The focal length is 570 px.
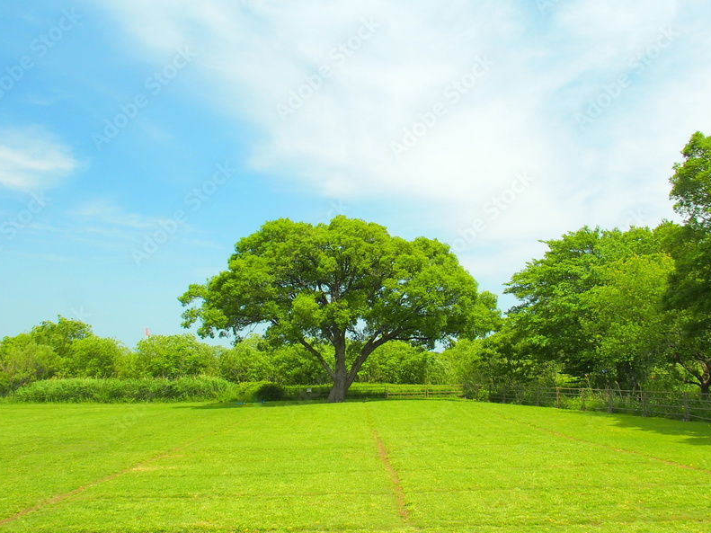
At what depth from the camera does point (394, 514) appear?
704 cm

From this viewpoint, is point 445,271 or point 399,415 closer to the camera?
point 399,415

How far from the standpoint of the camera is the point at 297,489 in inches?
340

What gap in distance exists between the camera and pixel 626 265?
25.0m

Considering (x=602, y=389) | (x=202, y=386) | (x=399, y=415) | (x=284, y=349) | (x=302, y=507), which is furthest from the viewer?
(x=284, y=349)

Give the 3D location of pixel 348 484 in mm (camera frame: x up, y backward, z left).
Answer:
(-3491, -9018, 113)

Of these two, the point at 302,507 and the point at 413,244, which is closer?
the point at 302,507

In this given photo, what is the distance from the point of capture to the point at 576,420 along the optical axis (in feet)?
67.5

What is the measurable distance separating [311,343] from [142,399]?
14.4m

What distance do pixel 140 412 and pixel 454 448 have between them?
20.8 meters

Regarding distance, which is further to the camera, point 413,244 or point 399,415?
point 413,244

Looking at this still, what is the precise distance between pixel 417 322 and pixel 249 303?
10.1 metres

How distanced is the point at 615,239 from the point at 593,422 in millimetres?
17666

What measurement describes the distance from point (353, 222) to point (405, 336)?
8014mm

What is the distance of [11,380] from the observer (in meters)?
44.1

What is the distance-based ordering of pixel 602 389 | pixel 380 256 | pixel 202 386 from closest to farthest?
pixel 602 389 → pixel 380 256 → pixel 202 386

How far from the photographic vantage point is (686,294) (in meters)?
18.5

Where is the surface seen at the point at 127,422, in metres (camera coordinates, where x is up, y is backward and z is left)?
(-5.92, -21.67, 8.59)

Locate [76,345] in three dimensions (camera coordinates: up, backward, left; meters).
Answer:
(-9.39, -68.34, 32.79)

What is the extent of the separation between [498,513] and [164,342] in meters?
59.4

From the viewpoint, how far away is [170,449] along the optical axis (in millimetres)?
13525

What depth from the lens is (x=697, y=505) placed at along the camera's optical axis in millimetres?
7106

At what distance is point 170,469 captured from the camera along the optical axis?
34.9ft
